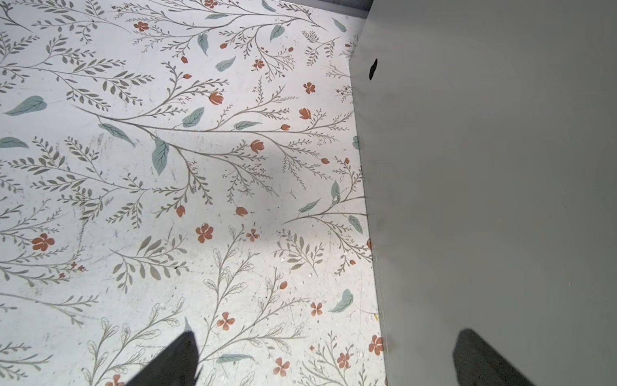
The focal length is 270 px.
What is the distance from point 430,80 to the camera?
0.199 meters

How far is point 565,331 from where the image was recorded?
4.22 inches

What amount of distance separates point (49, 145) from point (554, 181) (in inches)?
15.49

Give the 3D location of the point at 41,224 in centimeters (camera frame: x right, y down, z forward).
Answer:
(-23.1, 2.5, 25.4)

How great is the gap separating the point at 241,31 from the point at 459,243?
1.180ft

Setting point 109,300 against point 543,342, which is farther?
point 109,300

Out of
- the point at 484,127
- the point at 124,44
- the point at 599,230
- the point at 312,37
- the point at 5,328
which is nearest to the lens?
the point at 599,230

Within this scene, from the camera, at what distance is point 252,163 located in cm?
30.9

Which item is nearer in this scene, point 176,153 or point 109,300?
point 109,300

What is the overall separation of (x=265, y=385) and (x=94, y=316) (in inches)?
5.97

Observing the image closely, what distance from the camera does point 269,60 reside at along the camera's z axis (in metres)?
0.363

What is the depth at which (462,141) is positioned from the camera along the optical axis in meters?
0.166

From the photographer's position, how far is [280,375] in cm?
24.4

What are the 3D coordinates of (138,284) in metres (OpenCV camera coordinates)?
(-0.148, 0.075, 0.251)

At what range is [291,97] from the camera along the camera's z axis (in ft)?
1.148

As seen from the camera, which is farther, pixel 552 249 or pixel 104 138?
pixel 104 138

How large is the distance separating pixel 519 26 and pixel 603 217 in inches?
3.66

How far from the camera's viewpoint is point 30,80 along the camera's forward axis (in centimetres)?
29.6

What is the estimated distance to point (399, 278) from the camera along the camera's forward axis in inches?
9.42

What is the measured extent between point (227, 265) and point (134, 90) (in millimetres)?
211

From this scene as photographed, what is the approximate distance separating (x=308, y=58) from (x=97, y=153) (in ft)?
0.876

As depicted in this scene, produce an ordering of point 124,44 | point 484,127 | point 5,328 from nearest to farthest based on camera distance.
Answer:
point 484,127 < point 5,328 < point 124,44

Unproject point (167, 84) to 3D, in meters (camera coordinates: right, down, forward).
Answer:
(-0.160, -0.116, 0.324)
